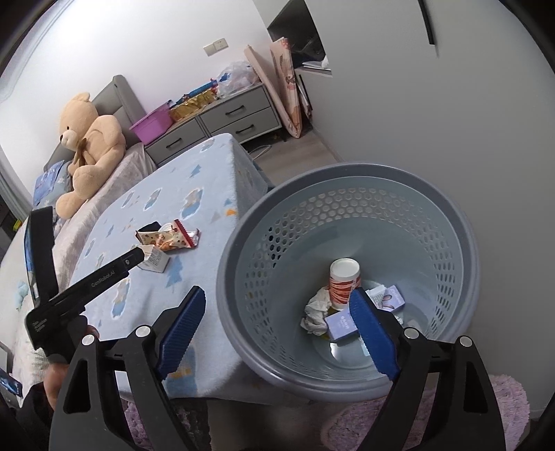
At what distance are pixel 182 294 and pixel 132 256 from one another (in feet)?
0.276

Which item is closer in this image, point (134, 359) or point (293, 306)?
point (134, 359)

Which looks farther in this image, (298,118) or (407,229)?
(298,118)

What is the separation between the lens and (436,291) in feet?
0.632

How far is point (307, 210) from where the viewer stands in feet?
0.988

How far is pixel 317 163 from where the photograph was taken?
1.117 metres

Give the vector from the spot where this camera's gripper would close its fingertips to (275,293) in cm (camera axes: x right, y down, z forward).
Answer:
(-0.5, 5.1, 16.6)

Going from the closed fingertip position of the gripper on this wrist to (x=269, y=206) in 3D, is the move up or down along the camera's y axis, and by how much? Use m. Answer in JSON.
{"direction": "up", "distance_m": 0.070}

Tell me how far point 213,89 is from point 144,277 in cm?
140.8

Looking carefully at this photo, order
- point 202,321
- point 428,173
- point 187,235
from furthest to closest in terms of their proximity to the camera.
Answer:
point 428,173, point 187,235, point 202,321

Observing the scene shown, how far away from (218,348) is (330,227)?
0.236m

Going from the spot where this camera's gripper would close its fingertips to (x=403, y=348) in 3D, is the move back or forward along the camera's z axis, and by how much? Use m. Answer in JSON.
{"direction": "back", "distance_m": 0.066}

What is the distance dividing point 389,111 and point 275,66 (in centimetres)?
126.4

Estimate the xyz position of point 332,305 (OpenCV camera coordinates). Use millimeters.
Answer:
(100, 133, 362)

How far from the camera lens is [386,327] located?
75mm

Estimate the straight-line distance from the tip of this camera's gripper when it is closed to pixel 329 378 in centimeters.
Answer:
9.4

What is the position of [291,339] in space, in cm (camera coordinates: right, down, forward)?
(2.1, 16.4, 29.7)

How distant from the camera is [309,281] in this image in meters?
0.368

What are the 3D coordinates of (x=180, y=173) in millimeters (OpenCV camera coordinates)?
(-265, -161, 524)

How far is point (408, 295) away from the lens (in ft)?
1.001

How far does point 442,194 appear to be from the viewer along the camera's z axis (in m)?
0.168

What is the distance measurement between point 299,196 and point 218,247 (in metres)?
0.129

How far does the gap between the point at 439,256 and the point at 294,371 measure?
19.9cm

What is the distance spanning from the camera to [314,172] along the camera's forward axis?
0.878 feet

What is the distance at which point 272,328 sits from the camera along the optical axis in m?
0.245

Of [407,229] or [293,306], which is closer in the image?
[407,229]

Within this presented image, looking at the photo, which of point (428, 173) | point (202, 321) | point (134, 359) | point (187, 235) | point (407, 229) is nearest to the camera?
point (134, 359)
